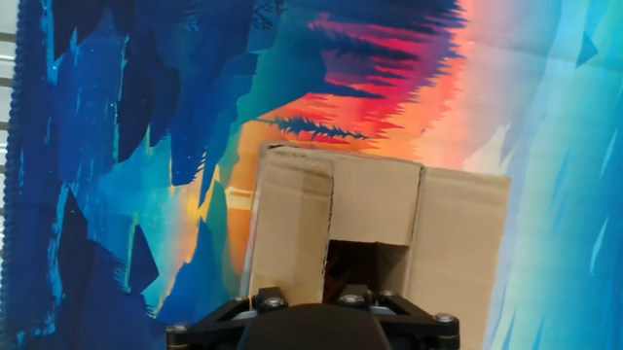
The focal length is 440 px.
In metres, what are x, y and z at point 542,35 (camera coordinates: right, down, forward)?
(0.228, -0.146, 0.442)

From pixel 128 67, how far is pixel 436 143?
30.4 centimetres

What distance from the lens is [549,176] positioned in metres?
0.461

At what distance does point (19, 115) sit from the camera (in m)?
0.402

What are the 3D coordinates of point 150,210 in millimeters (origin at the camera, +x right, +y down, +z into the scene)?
(-158, 28, 423)

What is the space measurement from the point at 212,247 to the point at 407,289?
211 millimetres

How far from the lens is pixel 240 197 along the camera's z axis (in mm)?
430

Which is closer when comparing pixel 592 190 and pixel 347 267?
pixel 347 267

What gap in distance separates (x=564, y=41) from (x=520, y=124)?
0.094 meters

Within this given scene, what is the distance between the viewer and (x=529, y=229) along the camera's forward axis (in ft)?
1.530

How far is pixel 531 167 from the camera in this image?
45.8cm

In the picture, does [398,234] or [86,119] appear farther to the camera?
[86,119]

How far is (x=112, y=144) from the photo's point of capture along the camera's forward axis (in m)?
0.413

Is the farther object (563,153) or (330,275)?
(563,153)

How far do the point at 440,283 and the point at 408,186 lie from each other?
69 millimetres

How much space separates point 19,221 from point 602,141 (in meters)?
0.585

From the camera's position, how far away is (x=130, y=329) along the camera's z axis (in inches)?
17.06

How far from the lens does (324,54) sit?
0.422m

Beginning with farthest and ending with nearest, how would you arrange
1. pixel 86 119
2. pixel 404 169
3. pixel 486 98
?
pixel 486 98, pixel 86 119, pixel 404 169

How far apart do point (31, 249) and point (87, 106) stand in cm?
14.6

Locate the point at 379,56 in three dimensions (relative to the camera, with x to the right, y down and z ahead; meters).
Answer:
(0.062, -0.121, 0.428)

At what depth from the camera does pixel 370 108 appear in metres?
0.433

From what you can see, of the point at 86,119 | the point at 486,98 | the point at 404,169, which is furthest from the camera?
the point at 486,98
